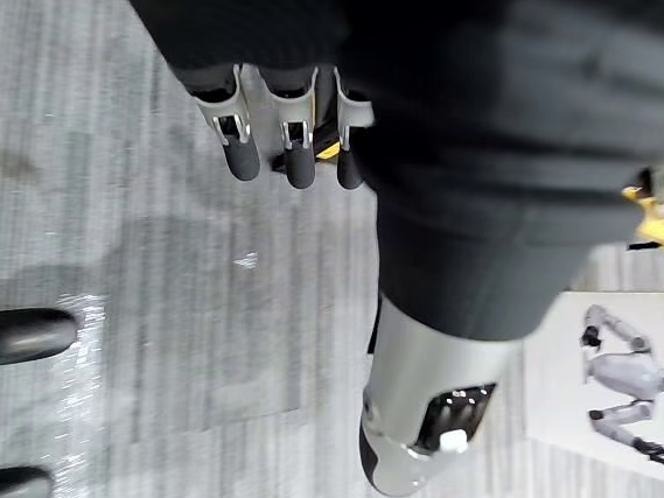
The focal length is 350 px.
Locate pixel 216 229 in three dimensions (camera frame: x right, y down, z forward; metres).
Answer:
(-0.208, -0.035, 0.645)

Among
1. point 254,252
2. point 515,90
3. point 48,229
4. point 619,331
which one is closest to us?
point 515,90

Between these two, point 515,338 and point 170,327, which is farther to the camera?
point 170,327

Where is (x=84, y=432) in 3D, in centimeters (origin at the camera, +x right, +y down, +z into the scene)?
(-36.8, 27.4, 52.2)

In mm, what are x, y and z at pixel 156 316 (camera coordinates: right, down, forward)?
(-288, 113, 586)

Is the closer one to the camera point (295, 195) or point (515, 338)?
point (515, 338)

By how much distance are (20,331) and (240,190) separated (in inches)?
15.25

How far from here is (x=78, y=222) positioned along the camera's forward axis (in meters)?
0.549

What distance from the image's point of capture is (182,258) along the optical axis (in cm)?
61.4

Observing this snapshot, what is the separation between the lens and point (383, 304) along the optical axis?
0.072 metres

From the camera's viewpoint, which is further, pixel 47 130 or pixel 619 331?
pixel 619 331

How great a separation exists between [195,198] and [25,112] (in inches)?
9.99

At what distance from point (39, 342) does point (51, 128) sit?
315 mm

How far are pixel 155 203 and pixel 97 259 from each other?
12.4 centimetres

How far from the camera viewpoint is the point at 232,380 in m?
0.628

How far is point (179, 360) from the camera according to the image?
0.591 metres

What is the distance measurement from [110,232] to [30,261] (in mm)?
105

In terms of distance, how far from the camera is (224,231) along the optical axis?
652 mm

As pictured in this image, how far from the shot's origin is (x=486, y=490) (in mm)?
850

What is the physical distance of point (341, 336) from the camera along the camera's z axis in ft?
2.434

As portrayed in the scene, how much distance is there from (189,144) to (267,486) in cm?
64.1

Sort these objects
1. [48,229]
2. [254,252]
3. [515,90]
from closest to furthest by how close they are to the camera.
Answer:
[515,90]
[48,229]
[254,252]

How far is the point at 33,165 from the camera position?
0.531 m
